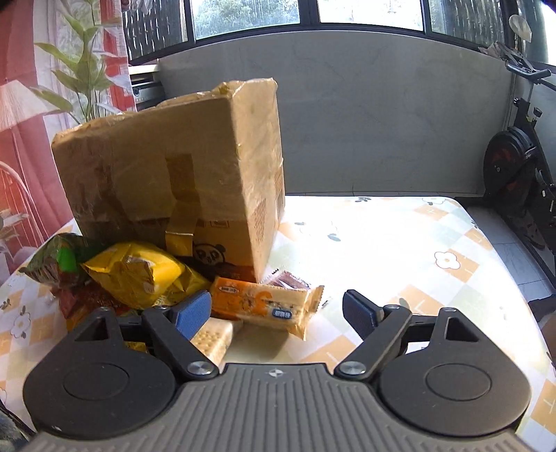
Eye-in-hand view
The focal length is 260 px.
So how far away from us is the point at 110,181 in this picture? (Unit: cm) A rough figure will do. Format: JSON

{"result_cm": 25}

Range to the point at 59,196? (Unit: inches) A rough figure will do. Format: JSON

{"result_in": 21}

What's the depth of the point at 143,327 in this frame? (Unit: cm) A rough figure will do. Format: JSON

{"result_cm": 8}

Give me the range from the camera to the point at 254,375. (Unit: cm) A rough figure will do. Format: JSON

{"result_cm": 5}

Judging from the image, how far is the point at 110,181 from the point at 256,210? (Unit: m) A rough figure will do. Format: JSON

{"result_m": 0.17}

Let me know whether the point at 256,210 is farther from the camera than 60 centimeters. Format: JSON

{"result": false}

